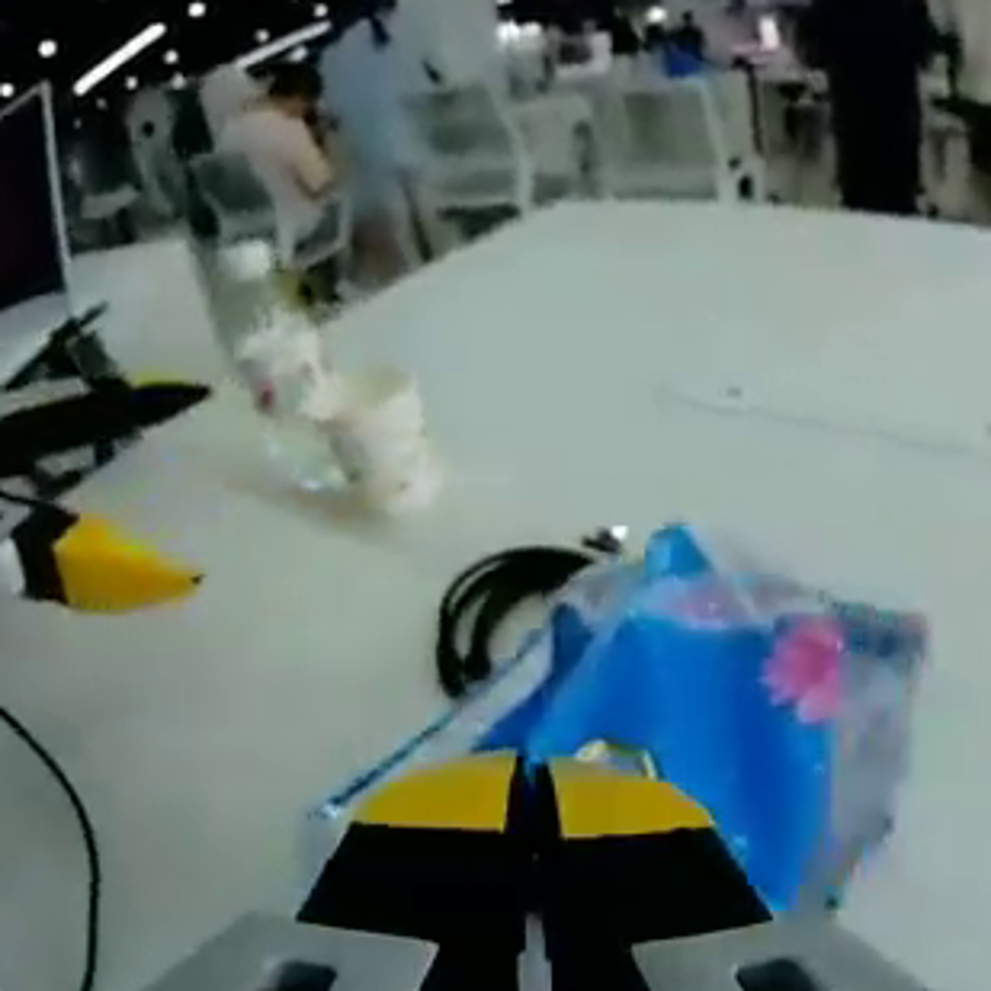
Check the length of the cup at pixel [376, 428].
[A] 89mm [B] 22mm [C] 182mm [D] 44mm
[A] 89mm
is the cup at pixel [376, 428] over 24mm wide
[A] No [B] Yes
[B] Yes
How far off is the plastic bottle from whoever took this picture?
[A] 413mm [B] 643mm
[A] 413mm
